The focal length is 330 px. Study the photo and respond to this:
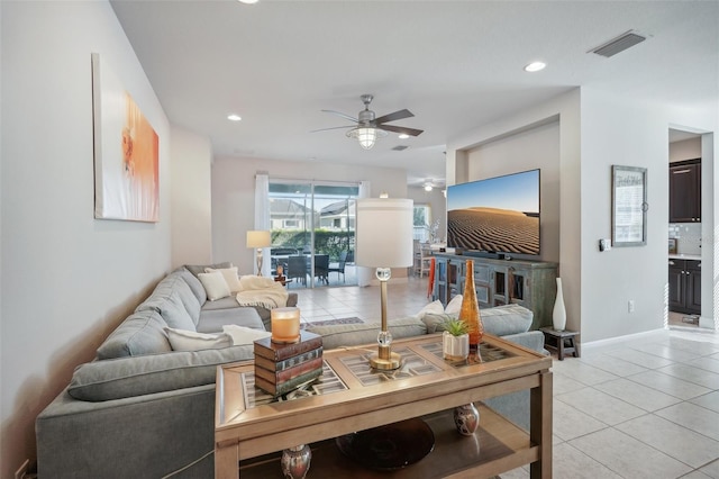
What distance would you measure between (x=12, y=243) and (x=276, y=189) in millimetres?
6282

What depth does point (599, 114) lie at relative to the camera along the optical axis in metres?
3.59

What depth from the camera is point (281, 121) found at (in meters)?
4.53

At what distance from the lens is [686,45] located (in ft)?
8.84

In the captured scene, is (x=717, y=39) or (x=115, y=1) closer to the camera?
(x=115, y=1)

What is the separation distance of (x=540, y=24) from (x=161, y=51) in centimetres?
291

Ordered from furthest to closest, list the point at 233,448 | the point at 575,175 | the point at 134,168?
the point at 575,175
the point at 134,168
the point at 233,448

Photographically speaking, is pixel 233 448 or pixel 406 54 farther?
pixel 406 54

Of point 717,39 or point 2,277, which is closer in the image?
point 2,277

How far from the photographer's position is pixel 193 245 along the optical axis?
492 cm

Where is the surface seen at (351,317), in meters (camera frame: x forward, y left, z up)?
(5.00, 0.13, -1.17)

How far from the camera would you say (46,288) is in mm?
1393

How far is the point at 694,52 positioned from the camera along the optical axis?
2.80m

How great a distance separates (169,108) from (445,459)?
4476 millimetres

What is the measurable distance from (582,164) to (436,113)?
5.76 ft

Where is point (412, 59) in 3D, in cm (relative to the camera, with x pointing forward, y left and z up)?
(285, -46, 155)

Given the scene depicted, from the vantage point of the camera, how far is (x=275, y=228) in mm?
7305

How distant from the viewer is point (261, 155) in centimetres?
669

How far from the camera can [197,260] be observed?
4953mm

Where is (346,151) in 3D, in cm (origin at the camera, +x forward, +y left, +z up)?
(634, 25, 168)

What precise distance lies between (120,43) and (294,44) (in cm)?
121

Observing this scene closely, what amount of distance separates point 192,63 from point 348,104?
1663 mm

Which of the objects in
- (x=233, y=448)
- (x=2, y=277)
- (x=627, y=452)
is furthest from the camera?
(x=627, y=452)
